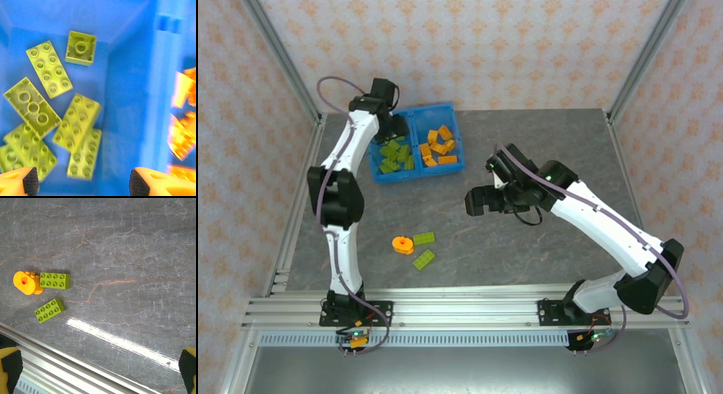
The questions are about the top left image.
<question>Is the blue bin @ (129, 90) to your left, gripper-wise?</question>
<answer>no</answer>
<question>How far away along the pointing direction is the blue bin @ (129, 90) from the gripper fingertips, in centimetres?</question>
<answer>The blue bin @ (129, 90): 8.3 centimetres.</answer>
